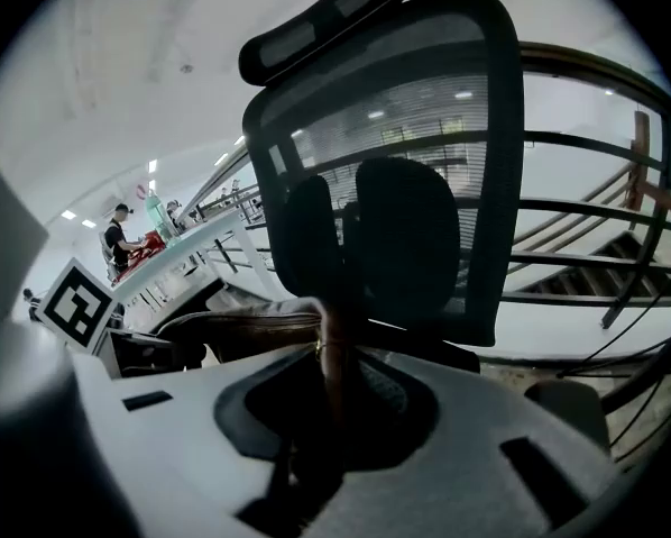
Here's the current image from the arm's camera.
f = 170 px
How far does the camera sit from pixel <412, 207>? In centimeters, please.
19.4
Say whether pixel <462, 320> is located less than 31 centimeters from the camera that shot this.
Yes
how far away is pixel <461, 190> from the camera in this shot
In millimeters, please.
155
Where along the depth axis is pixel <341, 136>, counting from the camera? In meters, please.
0.208
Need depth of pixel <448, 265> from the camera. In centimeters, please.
19.4
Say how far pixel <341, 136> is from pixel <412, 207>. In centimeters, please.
14.6
